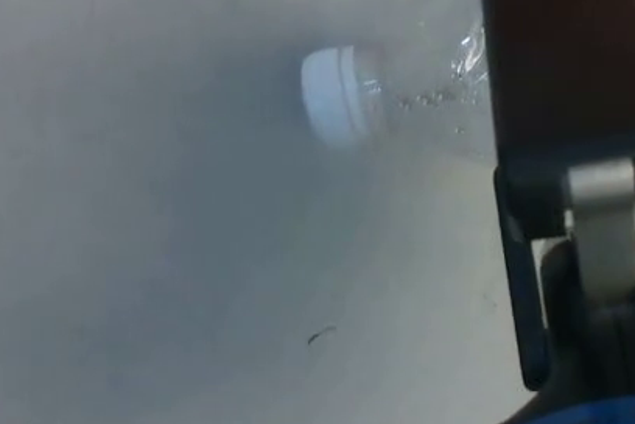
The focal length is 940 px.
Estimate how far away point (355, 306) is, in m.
0.42
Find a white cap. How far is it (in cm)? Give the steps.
Location: (332, 89)
Edge pixels: (323, 51), (345, 146)
Apparent size = sqrt((345 - 323)^2 + (146 - 51)^2) = 98 px
Physical size: about 3.1 cm
Depth = focal length * physical size / apparent size = 940 * 3.1 / 98 = 29.7 cm
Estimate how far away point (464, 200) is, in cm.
38.1
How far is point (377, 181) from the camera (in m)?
0.37
